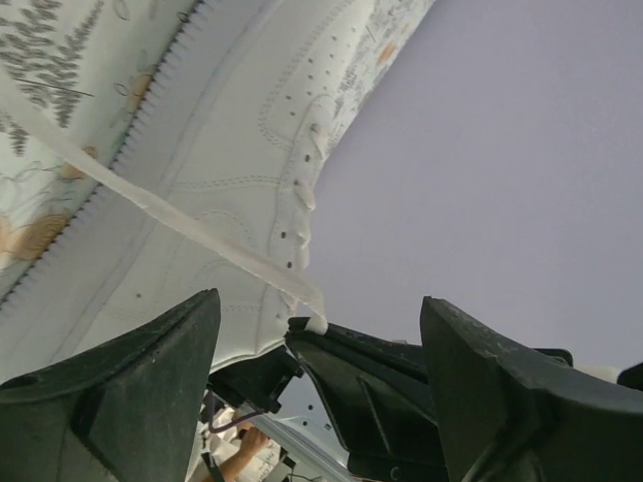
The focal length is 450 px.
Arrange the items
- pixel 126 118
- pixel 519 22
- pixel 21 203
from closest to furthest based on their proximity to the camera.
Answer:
1. pixel 21 203
2. pixel 126 118
3. pixel 519 22

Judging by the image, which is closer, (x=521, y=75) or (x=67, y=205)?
(x=67, y=205)

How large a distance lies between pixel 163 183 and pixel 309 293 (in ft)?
0.277

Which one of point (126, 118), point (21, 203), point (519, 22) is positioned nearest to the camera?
point (21, 203)

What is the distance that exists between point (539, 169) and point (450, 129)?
0.534 feet

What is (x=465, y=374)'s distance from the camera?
9.7cm

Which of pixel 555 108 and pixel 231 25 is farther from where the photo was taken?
pixel 555 108

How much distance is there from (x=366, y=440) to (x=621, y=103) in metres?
0.737

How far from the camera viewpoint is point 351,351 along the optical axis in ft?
0.603

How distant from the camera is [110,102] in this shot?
0.185m

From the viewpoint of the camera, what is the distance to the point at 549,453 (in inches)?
2.43

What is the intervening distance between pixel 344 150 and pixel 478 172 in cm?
23.6

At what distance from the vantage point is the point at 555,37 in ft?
2.294

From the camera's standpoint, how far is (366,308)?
83.7 centimetres

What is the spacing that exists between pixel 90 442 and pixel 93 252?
163 millimetres

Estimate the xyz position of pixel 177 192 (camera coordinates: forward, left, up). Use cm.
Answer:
(20.3, 6.6, 2.2)

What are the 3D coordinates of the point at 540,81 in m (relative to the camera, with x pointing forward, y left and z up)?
(0.714, -0.356, 0.260)

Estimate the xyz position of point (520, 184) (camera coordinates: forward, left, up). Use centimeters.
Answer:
(74.8, -33.9, 9.6)

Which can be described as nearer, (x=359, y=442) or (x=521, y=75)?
(x=359, y=442)

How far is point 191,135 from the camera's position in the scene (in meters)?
0.198

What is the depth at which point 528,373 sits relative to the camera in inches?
3.08

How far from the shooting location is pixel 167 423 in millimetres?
97

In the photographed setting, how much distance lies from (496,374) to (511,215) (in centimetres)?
74.4
